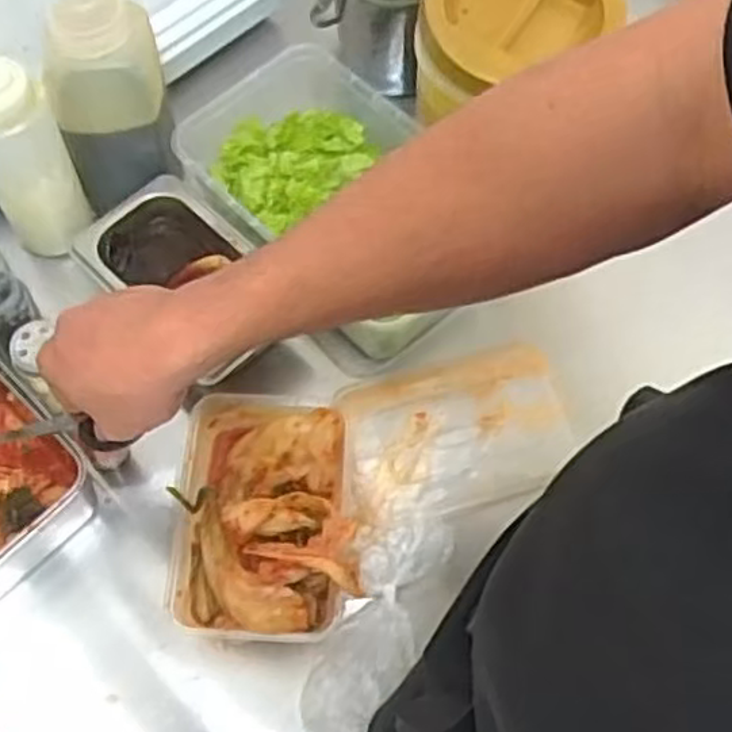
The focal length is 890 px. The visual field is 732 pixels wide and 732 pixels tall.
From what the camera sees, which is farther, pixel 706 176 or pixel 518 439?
pixel 518 439

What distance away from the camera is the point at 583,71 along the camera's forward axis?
1.132 ft

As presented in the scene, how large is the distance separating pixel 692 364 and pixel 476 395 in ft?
0.513

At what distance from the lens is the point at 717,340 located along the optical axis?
0.664 metres

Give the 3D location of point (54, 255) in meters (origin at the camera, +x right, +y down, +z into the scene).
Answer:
(-0.258, -0.092, 0.725)

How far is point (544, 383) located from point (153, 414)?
32.4 cm

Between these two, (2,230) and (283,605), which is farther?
(2,230)

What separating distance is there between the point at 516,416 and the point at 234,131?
0.324 m

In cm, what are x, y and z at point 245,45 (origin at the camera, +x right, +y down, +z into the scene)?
(-11.6, -30.7, 85.9)

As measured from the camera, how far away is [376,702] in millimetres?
560

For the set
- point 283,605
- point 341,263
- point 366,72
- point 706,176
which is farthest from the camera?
point 366,72

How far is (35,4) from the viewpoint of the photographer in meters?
0.713

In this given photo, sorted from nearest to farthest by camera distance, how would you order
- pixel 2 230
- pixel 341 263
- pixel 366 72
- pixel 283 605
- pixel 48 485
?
pixel 341 263 < pixel 283 605 < pixel 48 485 < pixel 2 230 < pixel 366 72

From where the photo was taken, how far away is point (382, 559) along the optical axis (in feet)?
2.008

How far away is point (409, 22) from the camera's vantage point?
74.9 cm

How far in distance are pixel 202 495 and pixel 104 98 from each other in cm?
29.5

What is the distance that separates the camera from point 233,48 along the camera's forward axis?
2.770 ft

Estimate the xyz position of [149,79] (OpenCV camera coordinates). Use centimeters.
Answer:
(-16.1, -21.2, 65.9)

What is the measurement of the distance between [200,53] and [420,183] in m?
0.505

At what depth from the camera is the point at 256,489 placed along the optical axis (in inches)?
23.72

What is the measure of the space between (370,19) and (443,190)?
1.549 ft

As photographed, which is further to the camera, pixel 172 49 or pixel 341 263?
pixel 172 49

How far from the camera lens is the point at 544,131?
0.351m
